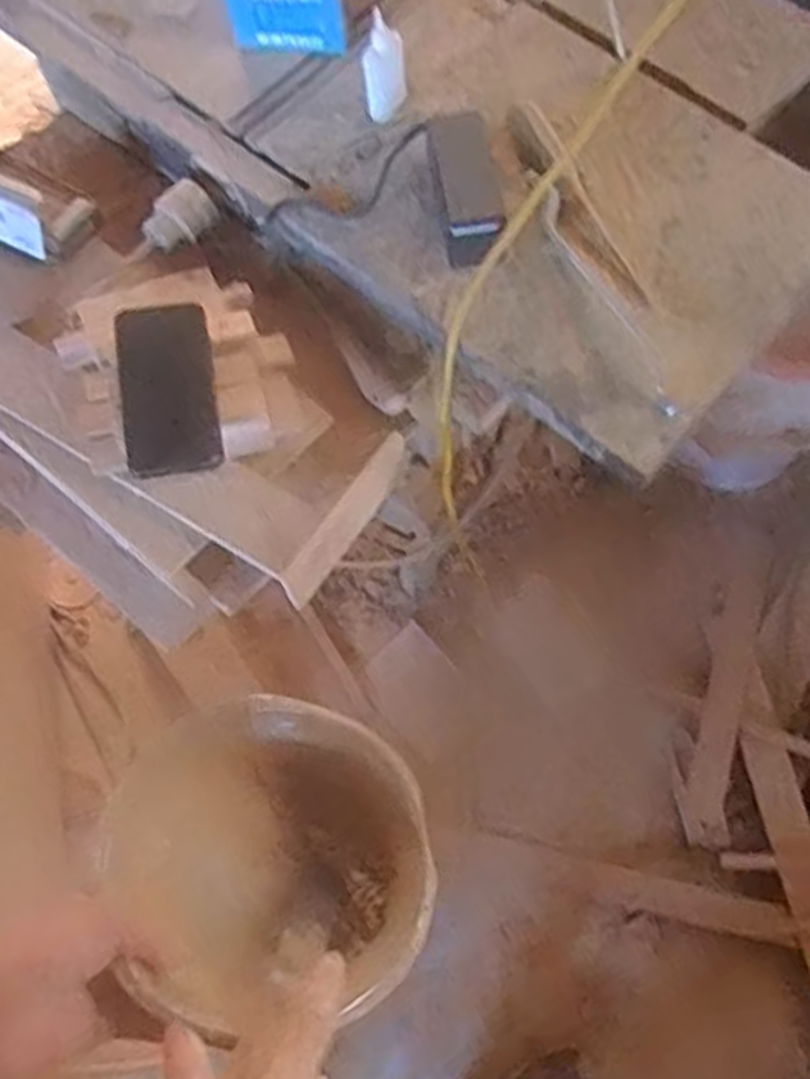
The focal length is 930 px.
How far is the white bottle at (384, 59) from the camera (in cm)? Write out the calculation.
Endpoints: (375, 7), (388, 124)
True size ≈ 10.4 cm
Size in pixels = sqrt((388 - 375)^2 + (124 - 7)^2) = 118 px
Depth = focal length * true size / size in pixels = 930 * 10.4 / 118 = 82.0 cm
